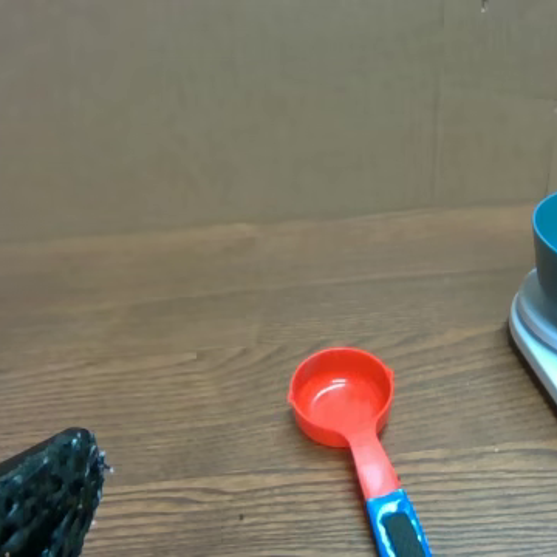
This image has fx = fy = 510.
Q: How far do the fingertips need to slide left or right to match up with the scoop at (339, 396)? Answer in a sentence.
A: The lateral shift required before the jaws line up with the scoop at (339, 396) is 0.5cm to the left.
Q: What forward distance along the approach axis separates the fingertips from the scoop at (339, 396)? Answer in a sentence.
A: Along the gripper's pointing direction, the scoop at (339, 396) lies ahead of the fingertips by 18.7cm.
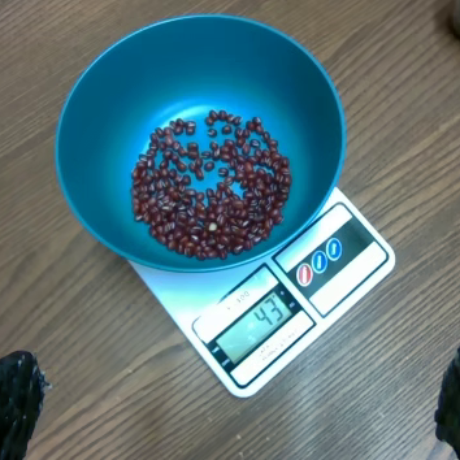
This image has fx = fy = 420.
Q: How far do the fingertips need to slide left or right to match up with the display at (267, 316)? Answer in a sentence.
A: The lateral shift required before the jaws line up with the display at (267, 316) is 1.4cm to the right.
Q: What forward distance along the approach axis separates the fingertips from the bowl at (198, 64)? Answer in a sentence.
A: Along the gripper's pointing direction, the bowl at (198, 64) lies ahead of the fingertips by 24.5cm.
